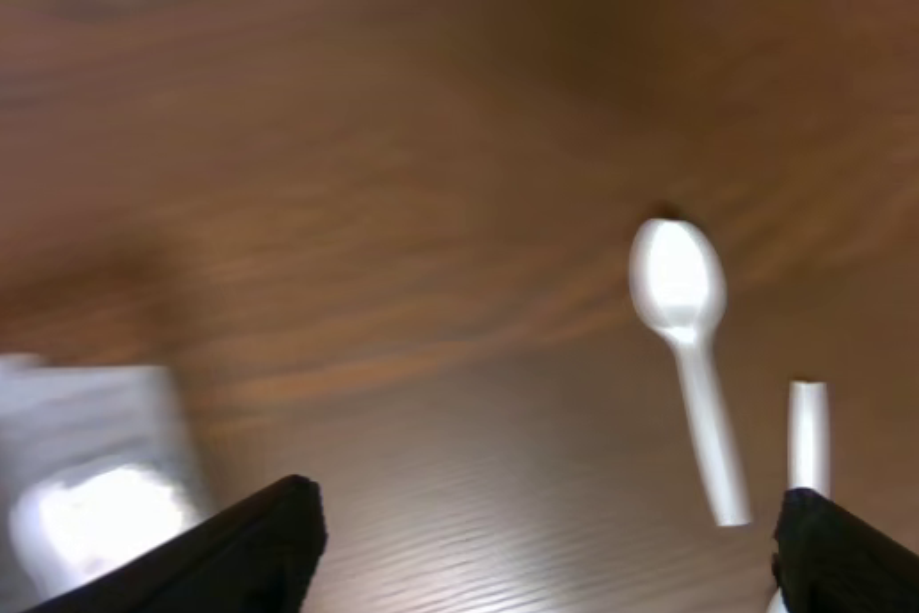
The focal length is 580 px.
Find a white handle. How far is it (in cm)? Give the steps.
Location: (722, 477)
Endpoints: (690, 345), (735, 525)
Apparent span = √((735 - 690)² + (525 - 345)²) = 186 px
Real span ≈ 10.1 cm
Distance from the camera = focal length × real span / apparent span = 580 × 10.1 / 186 = 31.5 cm
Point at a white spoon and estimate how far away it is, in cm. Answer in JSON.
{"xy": [676, 267], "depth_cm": 30.8}
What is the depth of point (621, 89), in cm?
31.1
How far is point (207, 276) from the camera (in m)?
0.31
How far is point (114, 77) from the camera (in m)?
0.31
